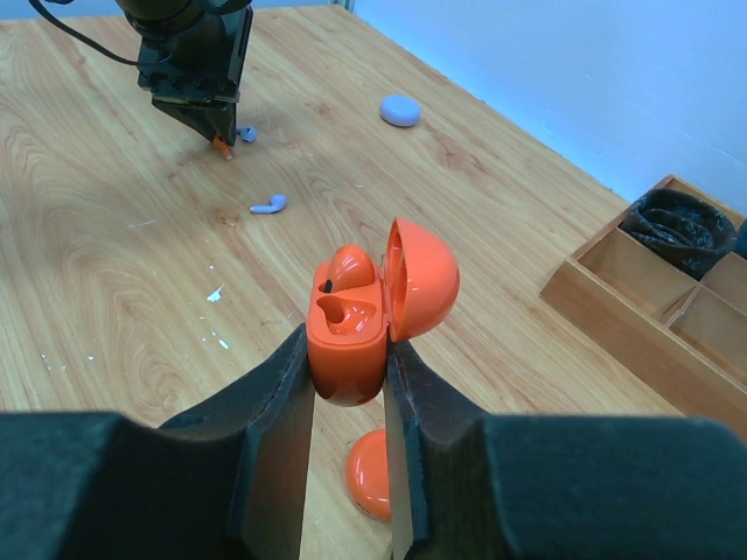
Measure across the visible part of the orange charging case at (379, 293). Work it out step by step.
True size: about 4.8 cm
Endpoints: (311, 371), (432, 234)
Apparent size = sqrt((432 - 311)^2 + (371 - 234)^2) = 183 px
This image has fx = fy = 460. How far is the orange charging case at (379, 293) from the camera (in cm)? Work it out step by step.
Distance from the camera = focal length * true size / apparent size = 460 * 4.8 / 183 = 12.1 cm
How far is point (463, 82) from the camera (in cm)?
69.6
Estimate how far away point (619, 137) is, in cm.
56.1
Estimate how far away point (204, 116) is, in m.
0.40
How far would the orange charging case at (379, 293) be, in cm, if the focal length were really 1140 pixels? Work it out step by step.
Distance from the camera = focal length * true size / apparent size = 1140 * 4.8 / 183 = 29.9 cm
